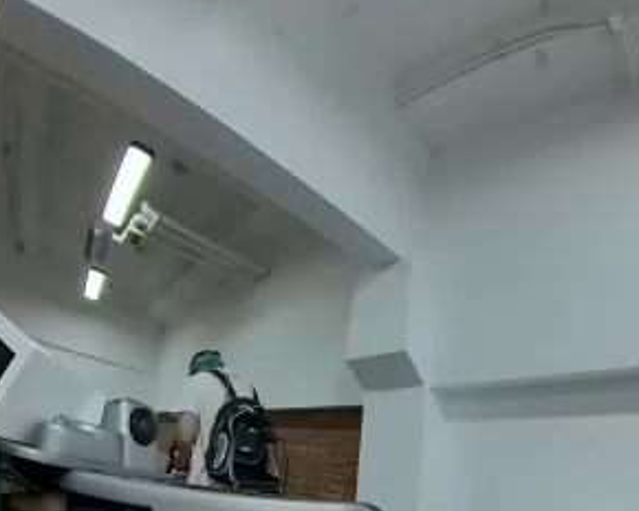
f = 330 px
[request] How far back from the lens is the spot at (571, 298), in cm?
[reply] 114.1
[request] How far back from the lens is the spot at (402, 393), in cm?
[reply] 156.6
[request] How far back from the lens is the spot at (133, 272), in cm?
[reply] 509.2
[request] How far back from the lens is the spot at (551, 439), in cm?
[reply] 100.6
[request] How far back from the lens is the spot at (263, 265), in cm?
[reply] 400.3
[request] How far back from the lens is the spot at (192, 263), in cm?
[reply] 467.9
